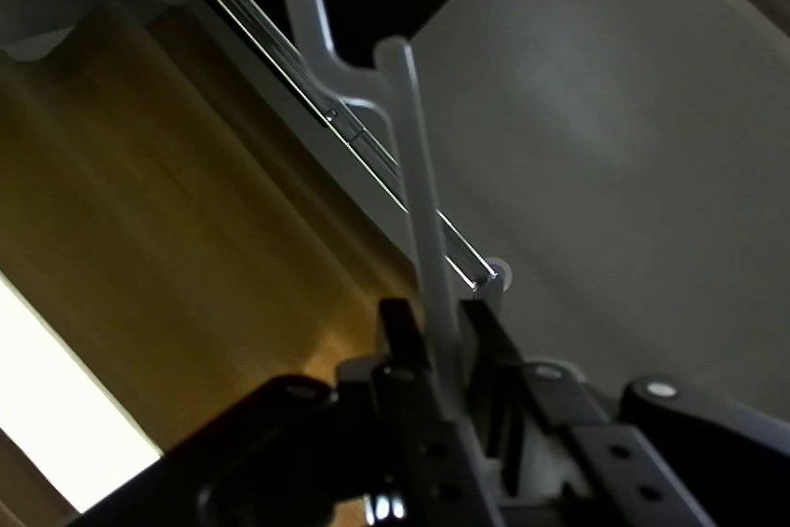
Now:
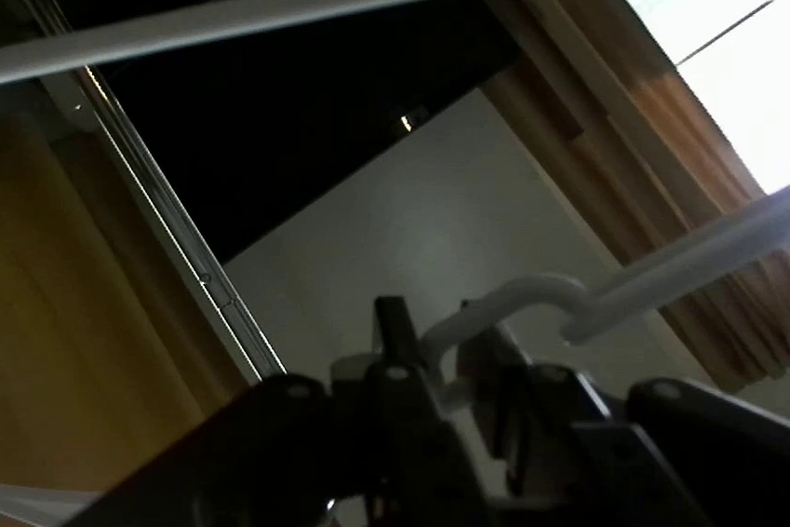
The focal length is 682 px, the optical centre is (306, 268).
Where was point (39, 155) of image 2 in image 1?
[139, 41]
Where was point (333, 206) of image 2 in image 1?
[441, 34]
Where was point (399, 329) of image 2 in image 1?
on the gripper
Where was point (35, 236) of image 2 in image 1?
[153, 123]
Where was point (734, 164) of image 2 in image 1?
out of view
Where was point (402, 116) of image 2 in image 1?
out of view
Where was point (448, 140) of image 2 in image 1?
out of view
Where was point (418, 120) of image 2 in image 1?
out of view
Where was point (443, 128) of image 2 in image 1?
out of view
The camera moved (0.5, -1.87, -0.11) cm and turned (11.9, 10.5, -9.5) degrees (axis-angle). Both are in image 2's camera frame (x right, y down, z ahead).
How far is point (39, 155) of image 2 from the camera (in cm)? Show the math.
Match in image 1: (139, 41)
Lens distortion: small
Corrected for the turn = (139, 41) rotated by (-11.9, -10.5, 9.5) degrees = (41, 147)
Disparity in y = 147 - 155 = -8 px, too small to triangulate
Estimated depth ≈ 162.8 cm
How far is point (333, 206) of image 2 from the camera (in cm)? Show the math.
Match in image 1: (441, 34)
Lens distortion: small
Corrected for the turn = (441, 34) rotated by (-11.9, -10.5, 9.5) degrees = (334, 200)
Disparity in y = 200 - 206 = -6 px, too small to triangulate
Estimated depth ≈ 245.6 cm
